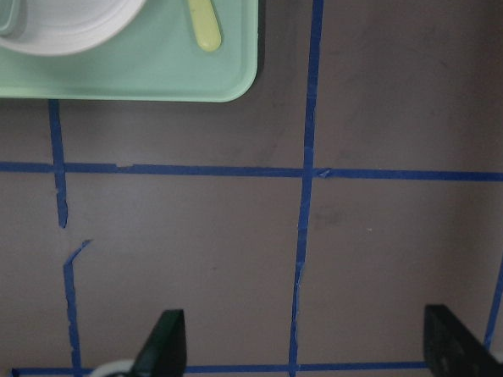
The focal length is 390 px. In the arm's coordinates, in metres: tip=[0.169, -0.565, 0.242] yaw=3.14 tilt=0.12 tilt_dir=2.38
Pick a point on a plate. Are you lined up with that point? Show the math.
Plate: pixel (74, 10)
Spot straight below the gripper: (265, 187)
Error right in the picture ~ -0.165 m
Error up in the picture ~ 0.172 m
Picture right, in the arm's axes = (cos(yaw), sin(yaw)) = (cos(3.14), sin(3.14)) = (-1.000, 0.002)
Picture up, in the arm's axes = (-sin(yaw), cos(yaw)) = (-0.002, -1.000)
Move = error right * picture right + error up * picture up = -0.165 * (-1.000, 0.002) + 0.172 * (-0.002, -1.000) = (0.165, -0.172) m
Target = tip + move = (0.169, -0.565) + (0.165, -0.172) = (0.334, -0.737) m
Distance to move = sqrt(0.165**2 + (-0.172)**2) = 0.238 m
Lined up (within 0.02 m)? 0.238 >= 0.02, so no
